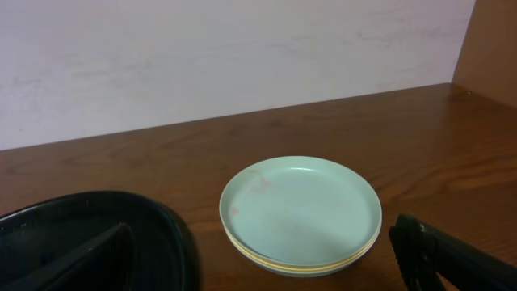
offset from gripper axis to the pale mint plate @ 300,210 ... Right: 0.06 m and down: 0.14 m.
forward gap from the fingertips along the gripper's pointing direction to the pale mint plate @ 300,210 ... 0.20 m.
